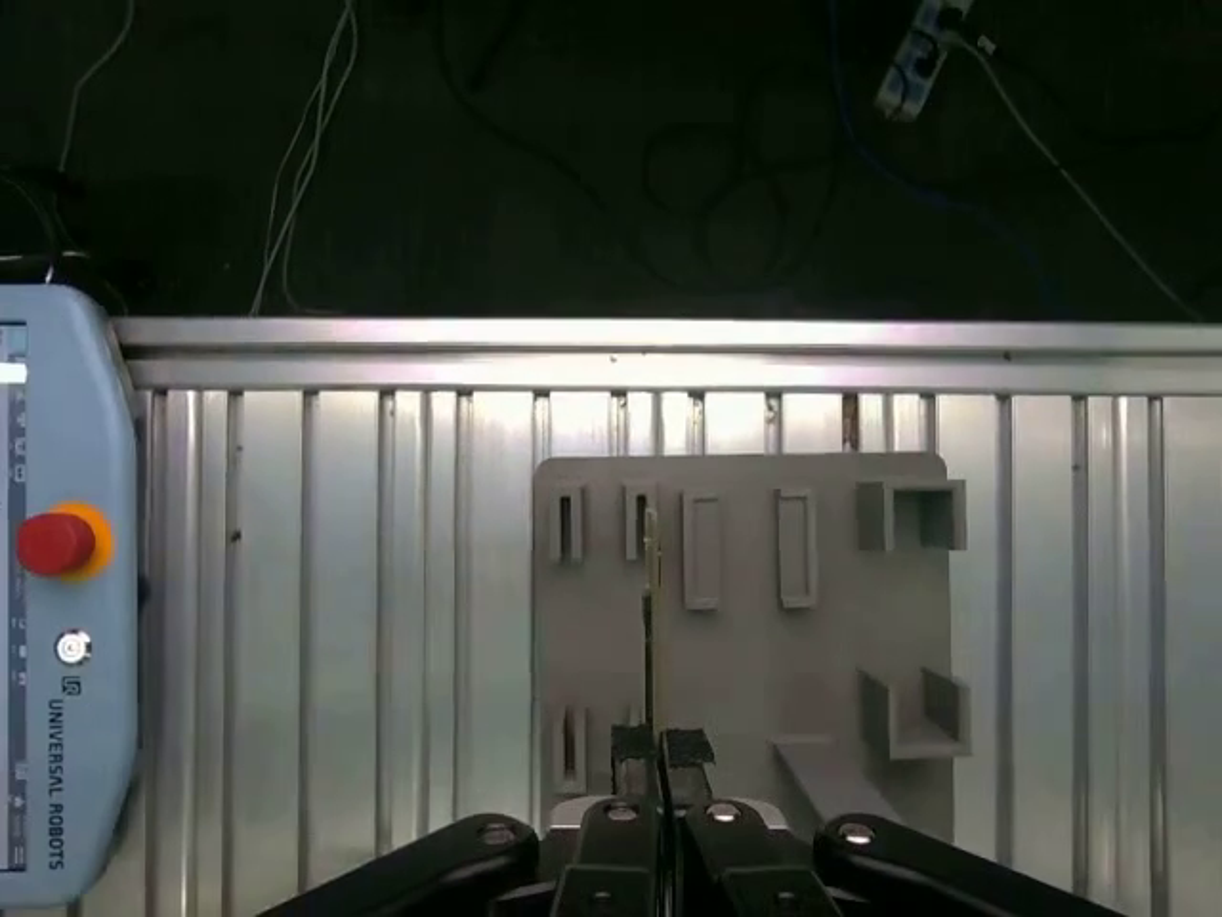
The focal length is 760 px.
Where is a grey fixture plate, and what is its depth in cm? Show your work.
Position in the image: (764, 671)
Edges: (535, 644), (949, 644)
Size in pixels = 949 - 535 = 414 px
Real size: about 20.8 cm
Depth = focal length * real size / size in pixels = 760 * 20.8 / 414 = 38.2 cm
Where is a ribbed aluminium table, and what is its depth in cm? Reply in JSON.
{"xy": [344, 631], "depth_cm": 38.8}
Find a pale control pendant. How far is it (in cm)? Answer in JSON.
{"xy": [67, 728], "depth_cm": 35.3}
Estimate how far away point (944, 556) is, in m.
0.381
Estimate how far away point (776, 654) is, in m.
0.378
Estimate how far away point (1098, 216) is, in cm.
122.5
